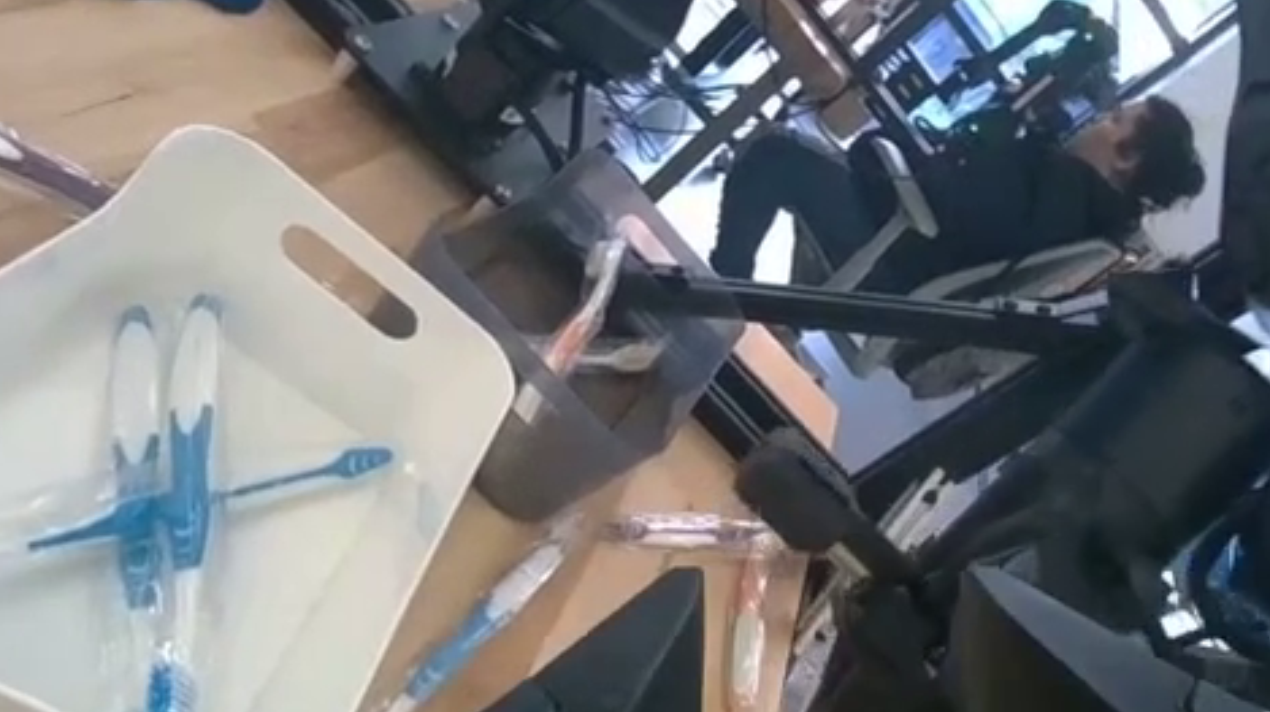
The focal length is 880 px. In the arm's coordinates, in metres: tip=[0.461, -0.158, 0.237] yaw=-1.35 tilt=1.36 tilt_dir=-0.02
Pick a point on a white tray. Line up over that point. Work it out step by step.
White tray: pixel (323, 385)
Spot straight below the gripper: below the picture
Offset right in the picture: about -0.041 m
Offset up in the picture: about 0.216 m
Picture right, in the arm's axes = (cos(yaw), sin(yaw)) = (cos(-1.35), sin(-1.35)) = (0.219, -0.976)
Picture up, in the arm's axes = (-sin(yaw), cos(yaw)) = (0.976, 0.219)
Move = offset right * picture right + offset up * picture up = -0.041 * (0.219, -0.976) + 0.216 * (0.976, 0.219) = (0.202, 0.087) m
New position = tip + move = (0.461, -0.158) + (0.202, 0.087) = (0.663, -0.071) m
Length of the move = sqrt(0.202^2 + 0.087^2) = 0.220 m
Lined up to begin with (within 0.02 m)? 0.220 >= 0.02, so no
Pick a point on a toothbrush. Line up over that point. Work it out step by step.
Toothbrush: pixel (499, 607)
Spot straight below the gripper: below the picture
Offset right in the picture: about 0.067 m
Offset up in the picture: about 0.174 m
Picture right, in the arm's axes = (cos(yaw), sin(yaw)) = (cos(-1.35), sin(-1.35)) = (0.219, -0.976)
Picture up, in the arm's axes = (-sin(yaw), cos(yaw)) = (0.976, 0.219)
Move = offset right * picture right + offset up * picture up = 0.067 * (0.219, -0.976) + 0.174 * (0.976, 0.219) = (0.184, -0.027) m
New position = tip + move = (0.461, -0.158) + (0.184, -0.027) = (0.645, -0.185) m
Length of the move = sqrt(0.184^2 + (-0.027)^2) = 0.186 m
Lined up to begin with (within 0.02 m)? 0.186 >= 0.02, so no
